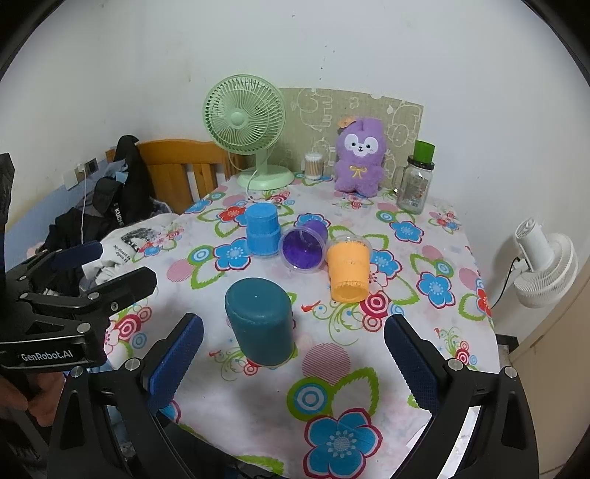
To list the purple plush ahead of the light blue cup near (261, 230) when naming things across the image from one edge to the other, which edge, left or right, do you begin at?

Right.

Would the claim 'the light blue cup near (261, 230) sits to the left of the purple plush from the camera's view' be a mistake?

No.

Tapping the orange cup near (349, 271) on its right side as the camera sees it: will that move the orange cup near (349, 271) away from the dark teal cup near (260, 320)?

No.

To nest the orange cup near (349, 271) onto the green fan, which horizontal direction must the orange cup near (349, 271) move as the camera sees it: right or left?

Left.

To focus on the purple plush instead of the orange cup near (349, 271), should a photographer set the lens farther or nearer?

Farther.

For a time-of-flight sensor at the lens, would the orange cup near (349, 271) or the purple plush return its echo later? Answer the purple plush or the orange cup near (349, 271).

The purple plush.

